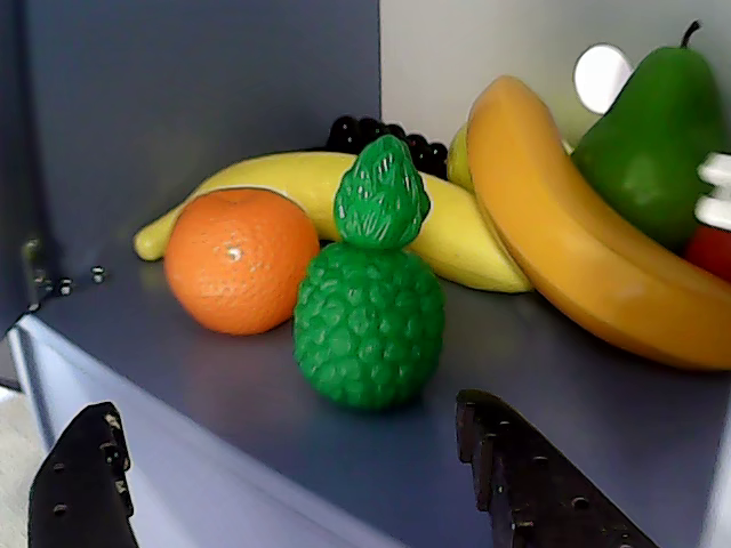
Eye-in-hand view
Could you check if the pineapple is closer to the camera than 0.08 m?
Answer: No.
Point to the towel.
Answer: This photo doesn't show any towel.
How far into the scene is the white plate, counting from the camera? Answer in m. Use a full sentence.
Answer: I can't tell, because I don't see any white plate.
The spot at pixel <692, 127> — depth? Answer in m. Use a full sentence.
Answer: From the lens, the spot at pixel <692, 127> is about 0.279 m away.
From the viewpoint of this shot, is the spot at pixel <699, 311> under 0.1 m away?
Answer: No.
